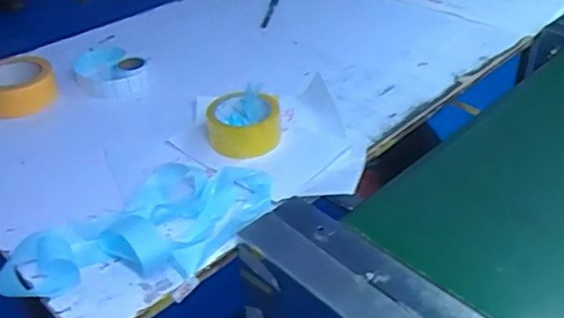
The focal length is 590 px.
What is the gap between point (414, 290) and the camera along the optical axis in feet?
1.894

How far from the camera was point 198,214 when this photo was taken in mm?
703

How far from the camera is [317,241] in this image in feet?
2.092

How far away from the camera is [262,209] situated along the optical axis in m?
0.679

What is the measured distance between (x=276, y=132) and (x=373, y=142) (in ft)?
0.435

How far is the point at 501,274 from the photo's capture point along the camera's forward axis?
81.0 cm

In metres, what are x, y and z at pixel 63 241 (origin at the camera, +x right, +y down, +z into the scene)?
(-0.226, 0.086, 0.630)

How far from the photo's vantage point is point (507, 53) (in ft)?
3.314

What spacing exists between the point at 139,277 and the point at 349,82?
47.6cm

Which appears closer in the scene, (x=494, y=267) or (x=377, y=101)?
(x=494, y=267)

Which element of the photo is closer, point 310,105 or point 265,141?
point 265,141

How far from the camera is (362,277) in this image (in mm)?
595

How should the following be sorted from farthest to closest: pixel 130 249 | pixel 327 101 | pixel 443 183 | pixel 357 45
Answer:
pixel 357 45 > pixel 327 101 > pixel 443 183 > pixel 130 249

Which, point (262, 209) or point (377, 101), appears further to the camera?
point (377, 101)

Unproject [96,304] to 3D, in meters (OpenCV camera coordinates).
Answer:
(-0.185, 0.145, 0.607)

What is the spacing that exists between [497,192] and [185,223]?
0.428 m

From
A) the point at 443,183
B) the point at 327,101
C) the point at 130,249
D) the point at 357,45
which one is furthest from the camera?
the point at 357,45

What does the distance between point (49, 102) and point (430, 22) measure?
69.3 cm

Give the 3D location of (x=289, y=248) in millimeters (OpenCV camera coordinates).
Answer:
(9, 94, 633)

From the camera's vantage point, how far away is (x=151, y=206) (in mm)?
690

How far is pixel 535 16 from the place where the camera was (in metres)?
1.151

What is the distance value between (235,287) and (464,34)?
2.680 feet

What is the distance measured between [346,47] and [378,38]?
6.3 centimetres
